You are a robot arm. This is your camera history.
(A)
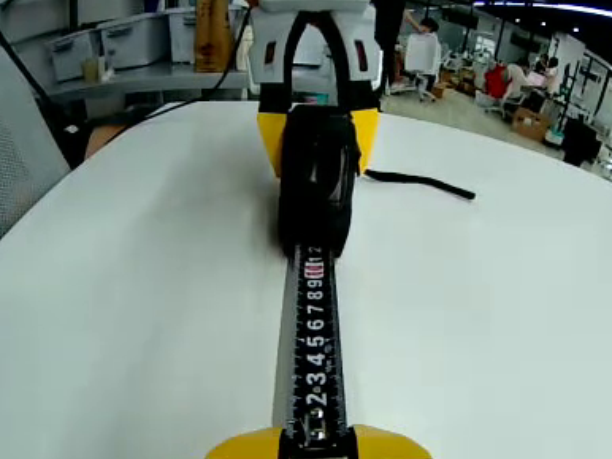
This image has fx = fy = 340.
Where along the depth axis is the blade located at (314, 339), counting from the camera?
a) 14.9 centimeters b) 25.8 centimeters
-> a)
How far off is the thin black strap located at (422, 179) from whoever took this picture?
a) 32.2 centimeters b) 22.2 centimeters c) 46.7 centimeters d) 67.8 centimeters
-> a)
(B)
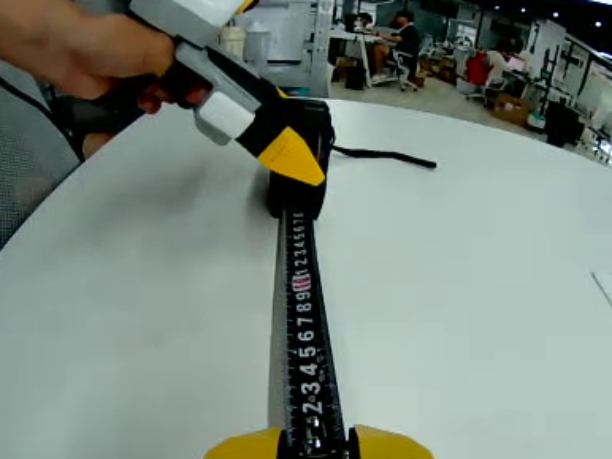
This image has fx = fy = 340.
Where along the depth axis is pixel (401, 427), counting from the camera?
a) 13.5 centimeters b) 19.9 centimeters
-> a)
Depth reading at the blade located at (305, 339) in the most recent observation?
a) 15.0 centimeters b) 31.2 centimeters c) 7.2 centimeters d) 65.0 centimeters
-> a)
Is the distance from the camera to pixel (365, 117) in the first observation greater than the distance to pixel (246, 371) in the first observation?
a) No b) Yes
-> b)
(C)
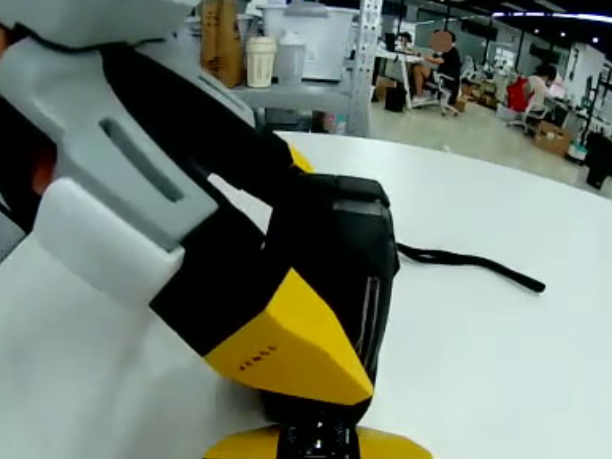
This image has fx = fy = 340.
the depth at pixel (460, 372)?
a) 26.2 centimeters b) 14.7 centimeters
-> b)
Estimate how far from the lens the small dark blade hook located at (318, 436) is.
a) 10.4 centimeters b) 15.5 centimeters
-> a)
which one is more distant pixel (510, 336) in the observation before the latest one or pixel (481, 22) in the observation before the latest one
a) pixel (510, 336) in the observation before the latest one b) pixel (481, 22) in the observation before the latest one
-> b)
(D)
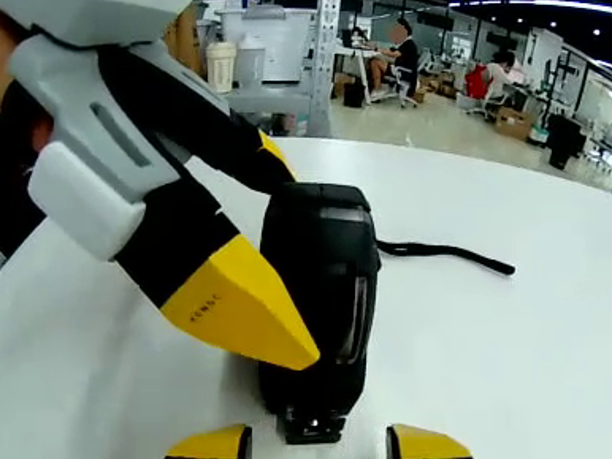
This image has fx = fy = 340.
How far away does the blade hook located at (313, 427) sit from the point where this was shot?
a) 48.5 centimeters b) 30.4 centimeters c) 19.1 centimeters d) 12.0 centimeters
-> d)
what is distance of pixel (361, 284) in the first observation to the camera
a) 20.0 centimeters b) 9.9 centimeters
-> a)
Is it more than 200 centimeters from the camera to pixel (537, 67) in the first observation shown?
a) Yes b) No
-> a)
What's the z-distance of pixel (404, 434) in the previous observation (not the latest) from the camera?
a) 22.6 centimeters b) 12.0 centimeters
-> b)
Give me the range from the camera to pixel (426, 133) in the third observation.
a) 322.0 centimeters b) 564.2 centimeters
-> a)
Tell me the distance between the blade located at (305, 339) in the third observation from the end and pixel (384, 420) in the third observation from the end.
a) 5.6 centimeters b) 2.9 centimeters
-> a)
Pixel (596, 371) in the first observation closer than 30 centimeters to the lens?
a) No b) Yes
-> b)
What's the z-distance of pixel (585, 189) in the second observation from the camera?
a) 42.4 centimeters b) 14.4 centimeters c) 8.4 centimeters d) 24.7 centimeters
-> a)
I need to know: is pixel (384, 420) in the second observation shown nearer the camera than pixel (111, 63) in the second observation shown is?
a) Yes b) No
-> a)
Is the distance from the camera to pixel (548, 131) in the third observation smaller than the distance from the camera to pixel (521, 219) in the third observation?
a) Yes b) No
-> b)
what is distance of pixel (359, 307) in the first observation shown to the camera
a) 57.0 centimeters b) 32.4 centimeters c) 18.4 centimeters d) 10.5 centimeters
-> c)
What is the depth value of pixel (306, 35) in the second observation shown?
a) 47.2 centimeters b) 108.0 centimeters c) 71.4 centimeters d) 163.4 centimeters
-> b)
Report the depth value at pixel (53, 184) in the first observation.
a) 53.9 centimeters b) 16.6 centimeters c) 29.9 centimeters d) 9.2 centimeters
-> c)
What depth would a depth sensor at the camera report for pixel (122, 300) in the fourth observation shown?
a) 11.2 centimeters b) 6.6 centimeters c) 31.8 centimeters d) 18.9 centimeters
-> d)
